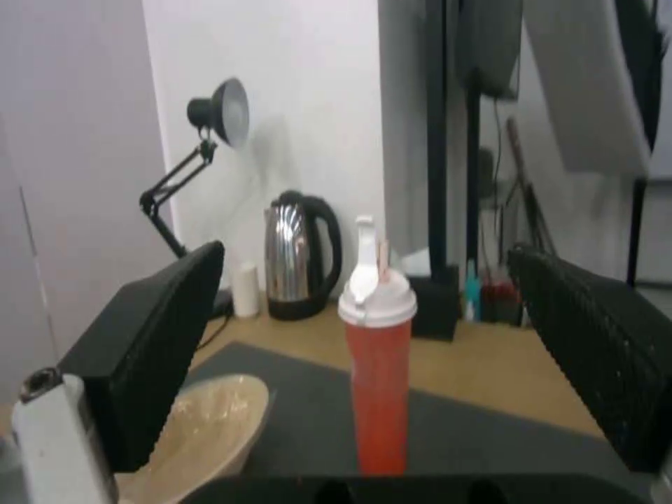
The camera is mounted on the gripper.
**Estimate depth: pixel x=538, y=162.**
252.6 cm

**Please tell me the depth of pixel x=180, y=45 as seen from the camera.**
106.1 cm

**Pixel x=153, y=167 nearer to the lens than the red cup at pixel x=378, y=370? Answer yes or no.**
No

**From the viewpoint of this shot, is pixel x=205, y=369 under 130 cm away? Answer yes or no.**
Yes

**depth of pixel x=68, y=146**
102.3 cm

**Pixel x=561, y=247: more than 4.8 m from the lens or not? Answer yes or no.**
No

